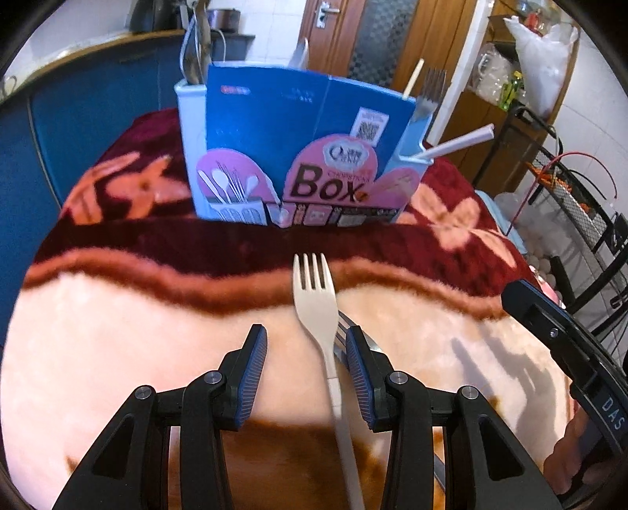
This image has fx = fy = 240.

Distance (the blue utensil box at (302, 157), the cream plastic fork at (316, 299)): 9 cm.
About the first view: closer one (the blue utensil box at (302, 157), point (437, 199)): The blue utensil box at (302, 157).
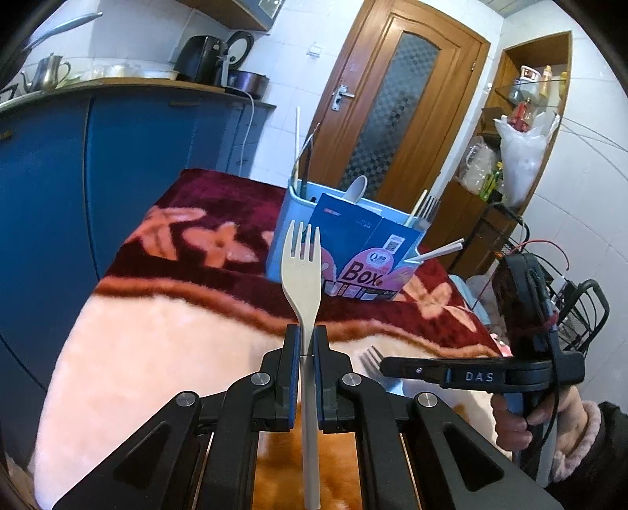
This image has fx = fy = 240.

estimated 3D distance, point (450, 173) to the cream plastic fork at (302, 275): 157 cm.
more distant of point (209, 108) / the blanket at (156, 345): Point (209, 108).
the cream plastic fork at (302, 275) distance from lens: 14 cm.
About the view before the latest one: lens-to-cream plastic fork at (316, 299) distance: 14 cm.
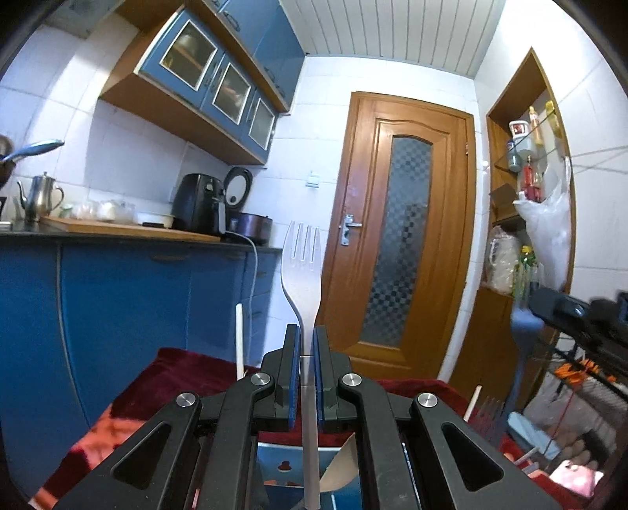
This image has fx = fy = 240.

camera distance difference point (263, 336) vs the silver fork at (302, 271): 137 cm.
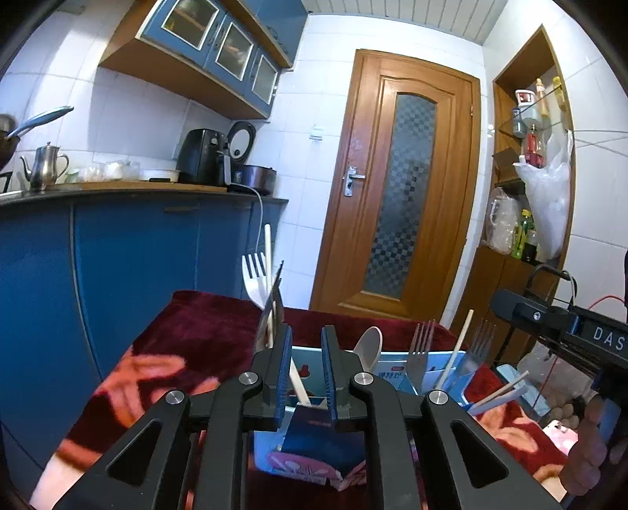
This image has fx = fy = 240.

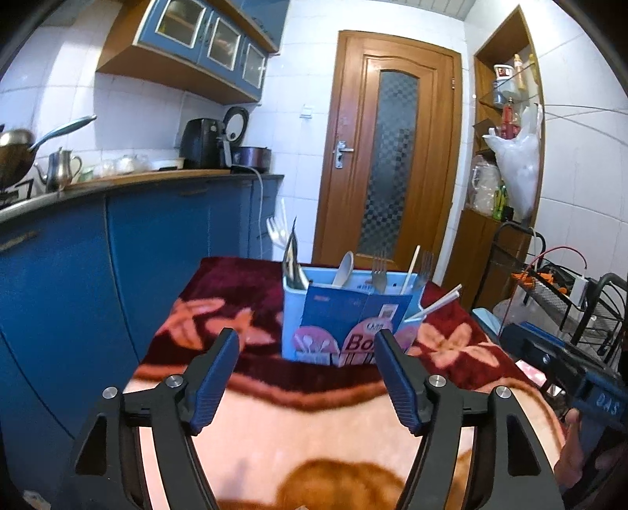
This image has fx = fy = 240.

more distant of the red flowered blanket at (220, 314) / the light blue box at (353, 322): The red flowered blanket.
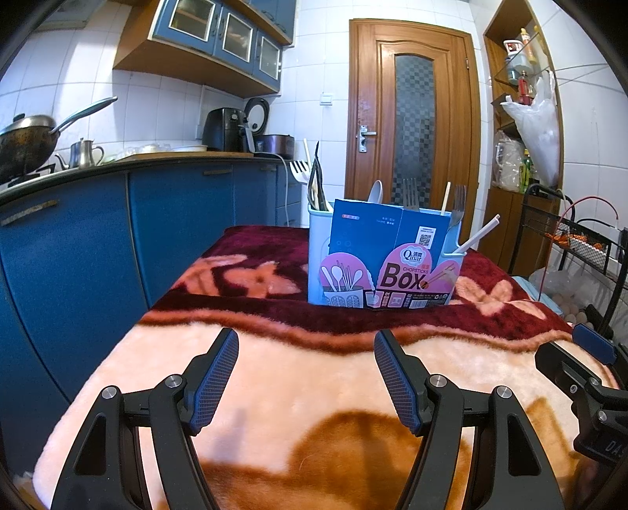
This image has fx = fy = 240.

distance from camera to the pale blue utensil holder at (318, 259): 25 cm.
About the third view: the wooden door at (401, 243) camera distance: 132 cm.
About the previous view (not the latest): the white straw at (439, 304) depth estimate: 27 cm.
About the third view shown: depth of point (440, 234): 125 cm.
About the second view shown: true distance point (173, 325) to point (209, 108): 89 cm.
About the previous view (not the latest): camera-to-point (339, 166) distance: 142 cm.
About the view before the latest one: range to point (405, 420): 7 cm.
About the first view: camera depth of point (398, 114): 12 cm.
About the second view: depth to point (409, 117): 118 cm.
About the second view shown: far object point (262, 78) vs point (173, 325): Point (262, 78).
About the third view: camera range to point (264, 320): 147 cm.
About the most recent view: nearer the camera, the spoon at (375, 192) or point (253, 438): Point (253, 438).
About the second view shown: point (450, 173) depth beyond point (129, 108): 89 cm.
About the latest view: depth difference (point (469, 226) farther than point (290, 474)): 121 cm.
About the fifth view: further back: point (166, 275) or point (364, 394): Point (166, 275).
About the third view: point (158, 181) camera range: 101 cm.
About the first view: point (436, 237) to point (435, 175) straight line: 16 cm.
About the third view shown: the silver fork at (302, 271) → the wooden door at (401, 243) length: 130 cm.
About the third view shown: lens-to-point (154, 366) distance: 32 cm.
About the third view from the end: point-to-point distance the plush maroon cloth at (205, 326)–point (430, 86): 170 cm.
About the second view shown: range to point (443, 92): 103 cm.
